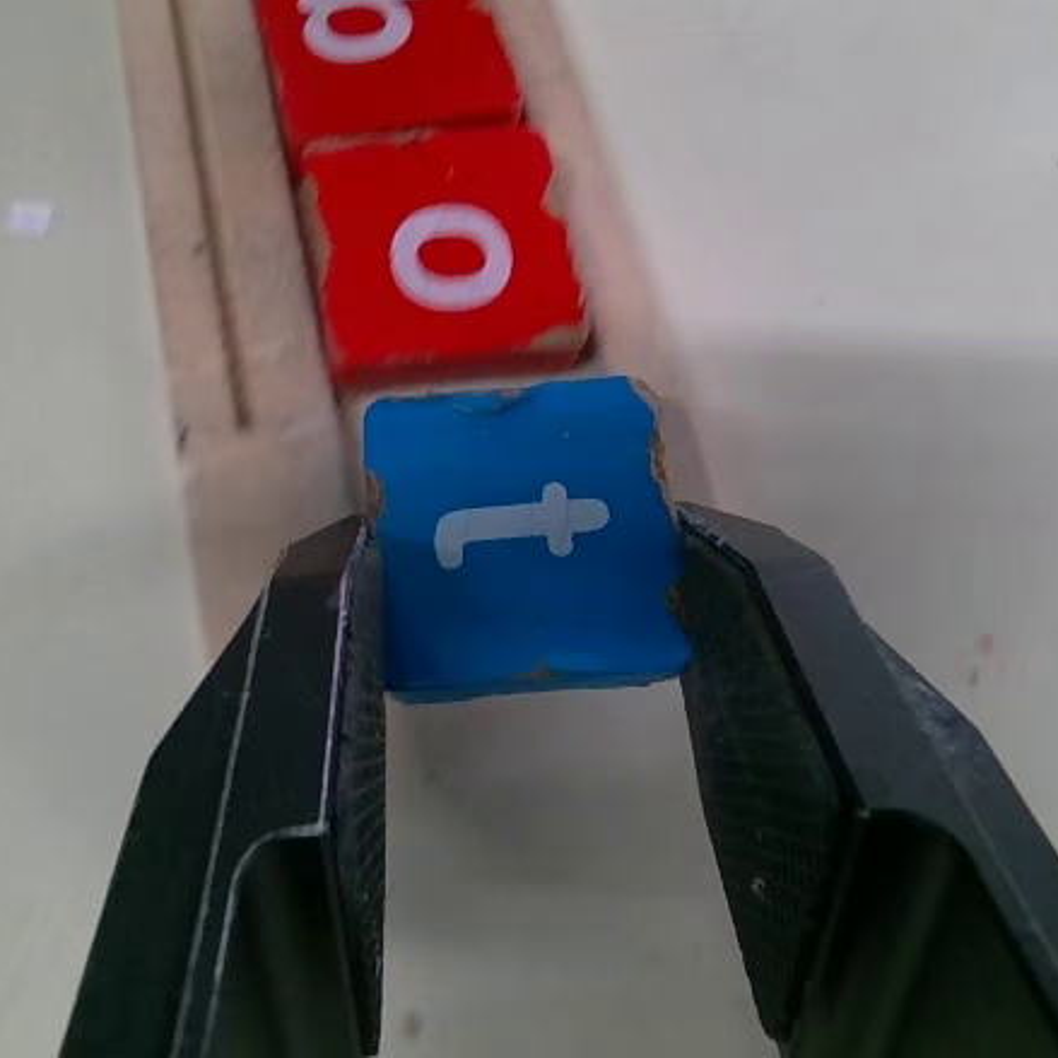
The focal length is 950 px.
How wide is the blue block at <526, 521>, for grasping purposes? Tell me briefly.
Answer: Just about 0.029 m.
